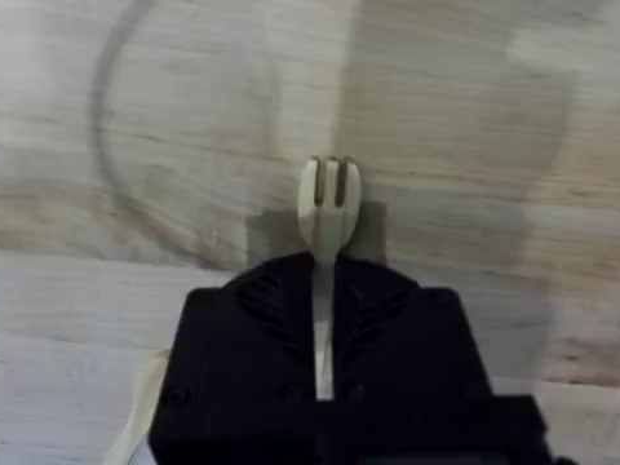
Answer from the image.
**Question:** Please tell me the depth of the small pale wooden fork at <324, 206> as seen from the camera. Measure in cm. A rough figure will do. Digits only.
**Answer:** 20

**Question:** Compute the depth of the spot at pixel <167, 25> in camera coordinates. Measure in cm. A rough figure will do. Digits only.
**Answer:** 17

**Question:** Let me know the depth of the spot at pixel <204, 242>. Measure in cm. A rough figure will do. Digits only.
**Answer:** 21

